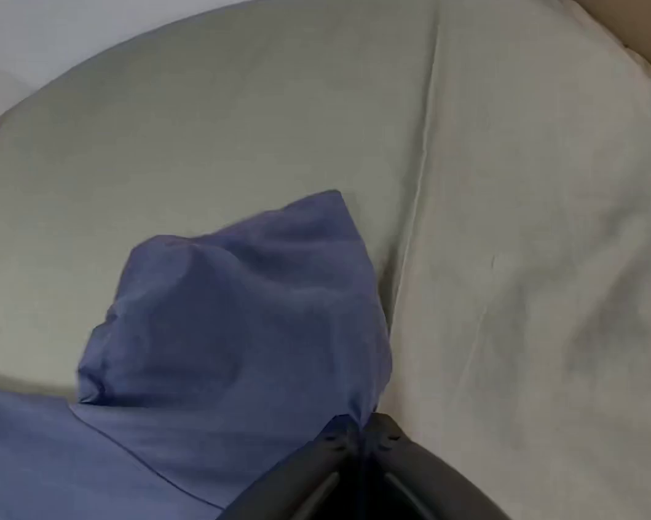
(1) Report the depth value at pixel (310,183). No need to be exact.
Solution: 9in
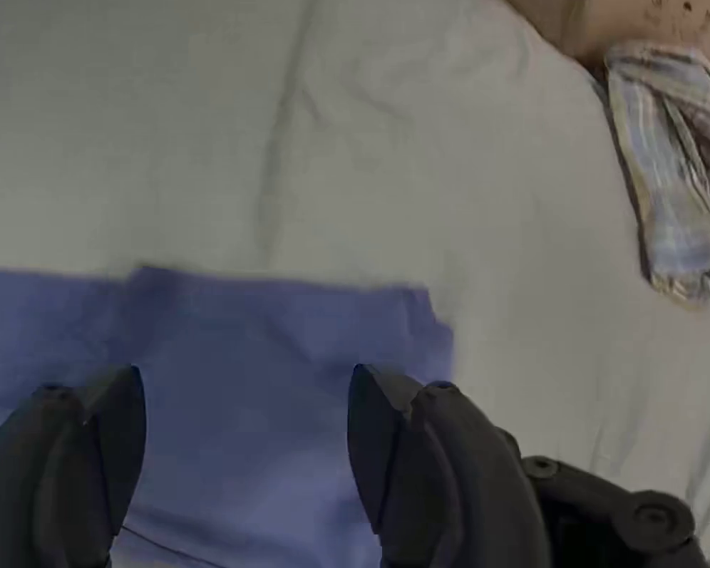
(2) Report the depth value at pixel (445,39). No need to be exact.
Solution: 17in
